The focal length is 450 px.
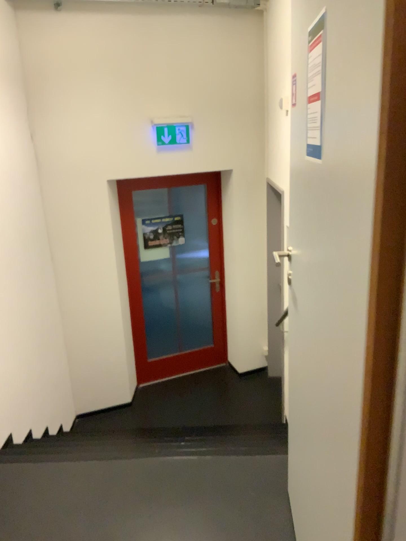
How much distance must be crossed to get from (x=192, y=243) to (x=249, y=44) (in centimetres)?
186

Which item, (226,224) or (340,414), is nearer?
(340,414)

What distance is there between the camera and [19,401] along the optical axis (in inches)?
113

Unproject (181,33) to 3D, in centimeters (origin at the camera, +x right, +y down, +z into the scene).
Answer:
(-16, -184, 362)

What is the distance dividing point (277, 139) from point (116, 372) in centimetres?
246

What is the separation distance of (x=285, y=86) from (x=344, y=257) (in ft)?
8.08

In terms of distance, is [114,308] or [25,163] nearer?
[25,163]

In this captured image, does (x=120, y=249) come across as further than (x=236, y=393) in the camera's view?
No

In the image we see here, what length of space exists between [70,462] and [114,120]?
8.33ft

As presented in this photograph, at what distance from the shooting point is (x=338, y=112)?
32.0 inches

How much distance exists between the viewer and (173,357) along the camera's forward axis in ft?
15.5

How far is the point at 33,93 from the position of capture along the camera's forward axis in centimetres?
332

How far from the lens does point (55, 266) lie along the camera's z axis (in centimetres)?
367

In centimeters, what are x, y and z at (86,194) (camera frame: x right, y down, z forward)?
(-93, -57, 366)

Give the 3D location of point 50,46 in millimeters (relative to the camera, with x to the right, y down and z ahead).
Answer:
(-1100, -1586, 3299)

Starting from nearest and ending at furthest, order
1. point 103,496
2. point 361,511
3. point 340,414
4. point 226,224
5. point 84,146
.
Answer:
1. point 361,511
2. point 340,414
3. point 103,496
4. point 84,146
5. point 226,224

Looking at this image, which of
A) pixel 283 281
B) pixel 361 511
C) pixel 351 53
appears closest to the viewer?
pixel 351 53

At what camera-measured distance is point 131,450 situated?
93.3 inches

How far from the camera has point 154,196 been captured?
425 cm

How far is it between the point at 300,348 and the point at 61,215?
2756mm

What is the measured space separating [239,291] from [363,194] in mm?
3762

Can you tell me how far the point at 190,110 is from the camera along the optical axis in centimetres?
381

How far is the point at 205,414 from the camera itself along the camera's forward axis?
4074 millimetres
